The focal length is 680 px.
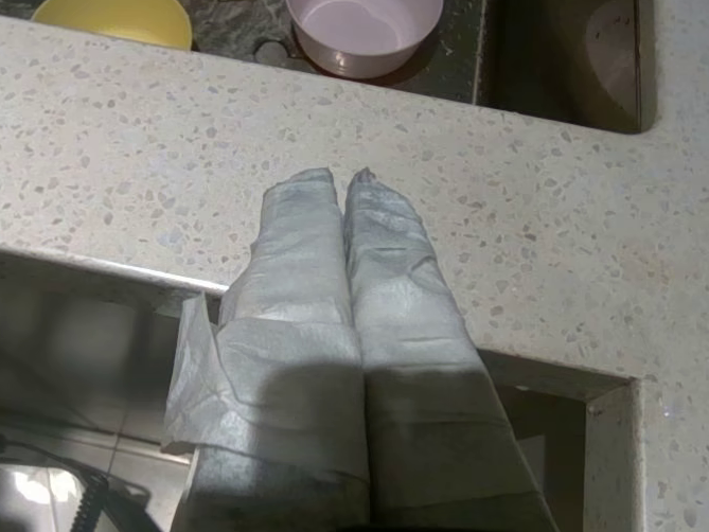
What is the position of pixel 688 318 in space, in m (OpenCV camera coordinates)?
(0.117, 0.018, 0.258)

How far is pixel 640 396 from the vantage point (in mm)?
245

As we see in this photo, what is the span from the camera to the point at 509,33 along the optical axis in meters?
0.540

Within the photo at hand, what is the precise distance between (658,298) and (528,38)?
0.917 feet

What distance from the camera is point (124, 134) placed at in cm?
25.3

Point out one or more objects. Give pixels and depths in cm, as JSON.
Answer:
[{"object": "counter", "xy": [332, 131], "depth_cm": 26.6}]

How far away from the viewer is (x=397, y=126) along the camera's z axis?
27.1 cm

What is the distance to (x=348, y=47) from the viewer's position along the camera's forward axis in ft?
1.802

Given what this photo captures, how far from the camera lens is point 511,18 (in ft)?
1.784

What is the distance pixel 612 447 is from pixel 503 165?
10.8 centimetres

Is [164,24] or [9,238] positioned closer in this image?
[9,238]

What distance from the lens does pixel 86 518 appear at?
28.09 inches

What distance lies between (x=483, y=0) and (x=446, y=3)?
31mm

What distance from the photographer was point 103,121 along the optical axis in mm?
254

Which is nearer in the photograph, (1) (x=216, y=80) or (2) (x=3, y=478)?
(1) (x=216, y=80)

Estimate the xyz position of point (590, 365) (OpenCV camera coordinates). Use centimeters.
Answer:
(8.0, 3.3, 24.7)

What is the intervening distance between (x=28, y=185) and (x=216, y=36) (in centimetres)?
34.7

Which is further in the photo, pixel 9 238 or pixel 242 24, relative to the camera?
pixel 242 24
